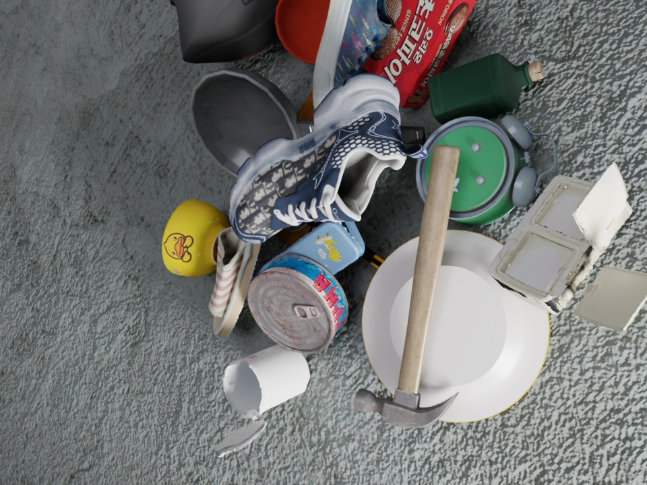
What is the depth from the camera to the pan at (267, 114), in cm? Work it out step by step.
Opposite edges: (218, 161), (422, 127)
Physical size across the line of sight ≈ 28.1 cm
Size in pixels = sqrt((422 - 218)^2 + (161 - 127)^2) = 207 px
Focal length ≈ 620 px
Distance from the camera = focal length * physical size / size in pixels = 620 * 28.1 / 207 = 84.2 cm
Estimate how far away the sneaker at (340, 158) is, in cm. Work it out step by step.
Opposite edges: (232, 229), (398, 96)
Physical size across the line of sight ≈ 24.9 cm
Size in pixels = sqrt((398 - 232)^2 + (229 - 96)^2) = 213 px
Distance from the camera = focal length * physical size / size in pixels = 620 * 24.9 / 213 = 72.5 cm
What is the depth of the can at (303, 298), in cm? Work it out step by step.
Opposite edges: (254, 277), (330, 344)
Physical size across the line of sight ≈ 13.3 cm
Size in pixels = sqrt((330 - 254)^2 + (344 - 277)^2) = 101 px
Distance from the camera = focal length * physical size / size in pixels = 620 * 13.3 / 101 = 81.6 cm
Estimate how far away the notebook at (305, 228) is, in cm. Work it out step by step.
Opposite edges: (396, 90), (287, 244)
Physical size across the line of sight ≈ 27.3 cm
Size in pixels = sqrt((396 - 287)^2 + (244 - 90)^2) = 189 px
Distance from the camera = focal length * physical size / size in pixels = 620 * 27.3 / 189 = 89.6 cm
